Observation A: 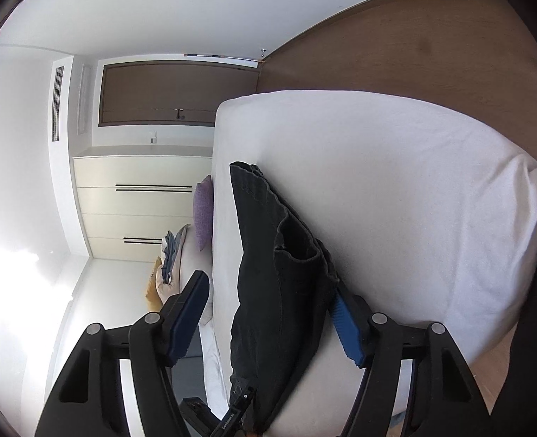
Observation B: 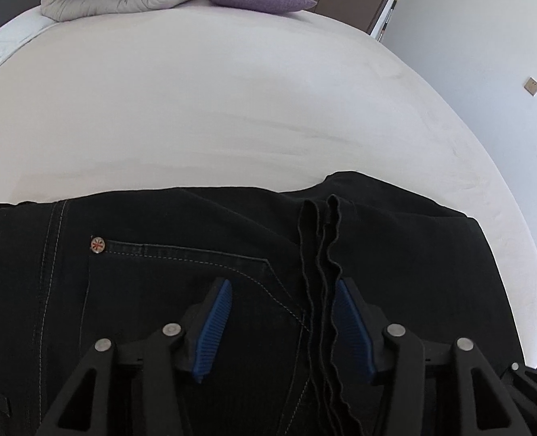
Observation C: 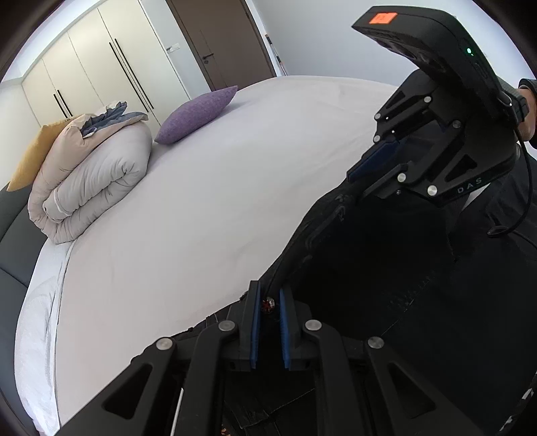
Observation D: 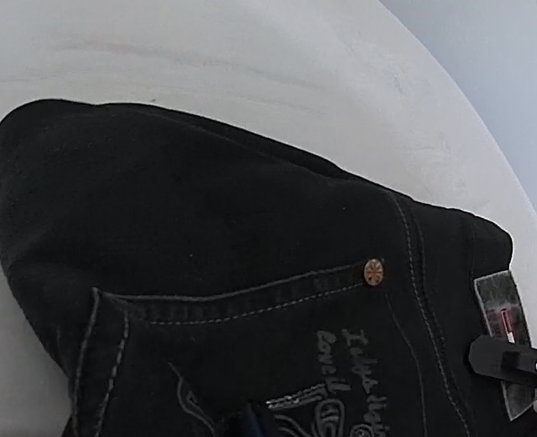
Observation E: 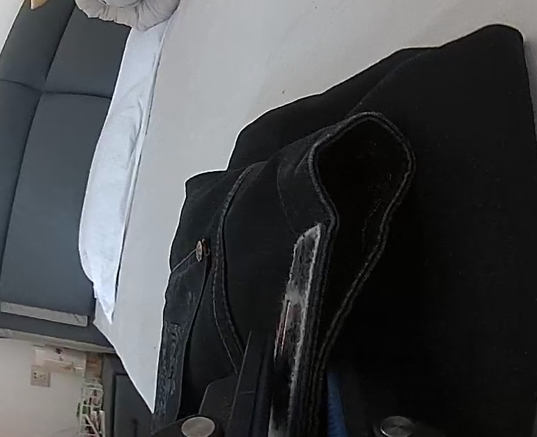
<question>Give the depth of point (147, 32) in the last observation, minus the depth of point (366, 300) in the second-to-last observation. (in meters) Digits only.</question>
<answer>1.26</answer>
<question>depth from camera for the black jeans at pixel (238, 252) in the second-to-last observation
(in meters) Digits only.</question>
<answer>0.15</answer>
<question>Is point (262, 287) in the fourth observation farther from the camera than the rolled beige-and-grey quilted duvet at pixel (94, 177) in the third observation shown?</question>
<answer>no</answer>
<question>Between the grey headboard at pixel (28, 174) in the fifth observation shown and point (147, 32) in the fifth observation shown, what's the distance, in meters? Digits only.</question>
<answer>0.75</answer>
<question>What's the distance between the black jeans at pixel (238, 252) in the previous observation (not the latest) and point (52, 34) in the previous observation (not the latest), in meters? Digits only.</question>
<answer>0.19</answer>
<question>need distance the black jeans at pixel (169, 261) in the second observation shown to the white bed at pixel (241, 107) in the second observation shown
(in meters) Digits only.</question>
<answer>0.21</answer>
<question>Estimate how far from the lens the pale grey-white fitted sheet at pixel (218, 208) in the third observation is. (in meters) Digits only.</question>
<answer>0.37</answer>
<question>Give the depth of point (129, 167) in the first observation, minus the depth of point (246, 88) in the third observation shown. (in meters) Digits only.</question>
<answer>1.17</answer>
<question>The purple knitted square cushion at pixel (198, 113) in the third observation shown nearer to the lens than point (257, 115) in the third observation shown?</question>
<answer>no</answer>
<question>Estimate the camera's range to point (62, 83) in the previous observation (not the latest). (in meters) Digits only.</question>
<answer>0.19</answer>
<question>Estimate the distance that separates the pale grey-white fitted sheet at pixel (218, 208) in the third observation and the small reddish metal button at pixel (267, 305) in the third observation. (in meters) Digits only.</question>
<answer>0.29</answer>
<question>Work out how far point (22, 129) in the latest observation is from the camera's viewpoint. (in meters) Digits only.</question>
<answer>1.62</answer>
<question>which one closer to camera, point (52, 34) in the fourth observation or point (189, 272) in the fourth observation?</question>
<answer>point (189, 272) in the fourth observation</answer>
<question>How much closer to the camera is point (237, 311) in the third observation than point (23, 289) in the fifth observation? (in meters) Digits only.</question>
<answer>1.38</answer>
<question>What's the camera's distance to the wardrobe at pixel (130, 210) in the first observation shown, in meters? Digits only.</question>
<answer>2.55</answer>
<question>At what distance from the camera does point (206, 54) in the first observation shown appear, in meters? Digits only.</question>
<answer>2.29</answer>
